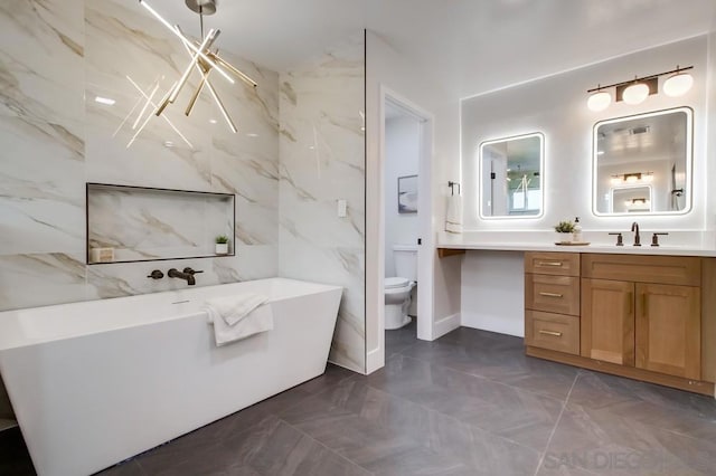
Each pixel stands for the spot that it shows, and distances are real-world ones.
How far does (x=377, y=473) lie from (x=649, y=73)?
3552mm

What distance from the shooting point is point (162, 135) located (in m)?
2.42

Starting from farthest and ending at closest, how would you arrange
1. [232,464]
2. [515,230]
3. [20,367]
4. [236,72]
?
[515,230] → [236,72] → [232,464] → [20,367]

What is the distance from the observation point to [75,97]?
80.6 inches

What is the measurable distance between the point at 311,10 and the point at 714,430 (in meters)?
3.41

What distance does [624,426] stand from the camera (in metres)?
1.85

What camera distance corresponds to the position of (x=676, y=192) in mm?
2666

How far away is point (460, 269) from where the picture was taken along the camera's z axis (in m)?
3.79

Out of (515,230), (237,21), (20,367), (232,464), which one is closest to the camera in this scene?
(20,367)

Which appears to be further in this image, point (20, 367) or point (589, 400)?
point (589, 400)

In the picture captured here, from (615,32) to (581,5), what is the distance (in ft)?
1.88

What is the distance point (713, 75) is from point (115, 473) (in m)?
4.48

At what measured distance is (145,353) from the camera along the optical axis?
1.60m

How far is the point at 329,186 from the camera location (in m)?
2.75

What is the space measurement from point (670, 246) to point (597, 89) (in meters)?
1.44

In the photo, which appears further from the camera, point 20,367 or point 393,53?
point 393,53

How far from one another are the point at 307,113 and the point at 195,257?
1.52m

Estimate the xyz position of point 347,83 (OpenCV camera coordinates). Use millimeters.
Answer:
(-82, -1195, 2596)

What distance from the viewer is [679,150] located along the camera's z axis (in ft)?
8.71

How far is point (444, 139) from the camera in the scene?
138 inches

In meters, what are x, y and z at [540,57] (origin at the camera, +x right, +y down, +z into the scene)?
(1.55, -1.54, 2.86)

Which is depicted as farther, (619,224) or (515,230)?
(515,230)

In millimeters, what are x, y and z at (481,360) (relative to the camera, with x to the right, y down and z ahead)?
(1033, 1024, 2812)
